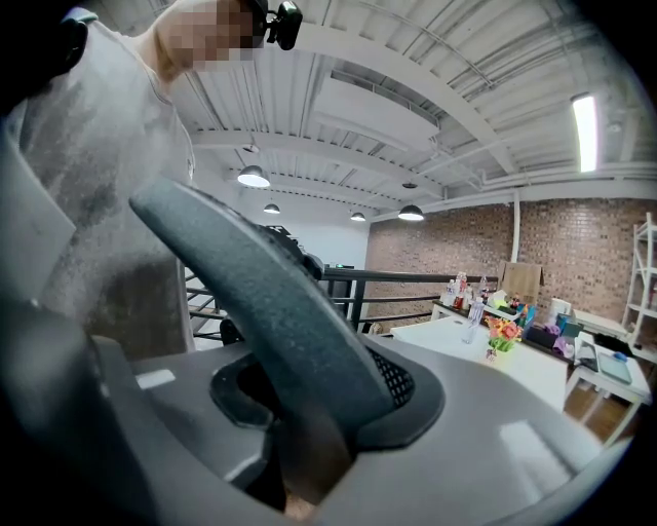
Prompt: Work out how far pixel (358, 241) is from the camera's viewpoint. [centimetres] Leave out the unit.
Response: 650.1

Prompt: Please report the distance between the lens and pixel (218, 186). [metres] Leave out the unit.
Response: 3.384

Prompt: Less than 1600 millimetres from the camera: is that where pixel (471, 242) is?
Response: No.

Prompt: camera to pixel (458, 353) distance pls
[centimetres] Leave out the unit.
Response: 49.7

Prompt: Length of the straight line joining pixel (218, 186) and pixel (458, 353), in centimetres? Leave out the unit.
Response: 513.8

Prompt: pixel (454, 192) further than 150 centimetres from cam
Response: Yes.

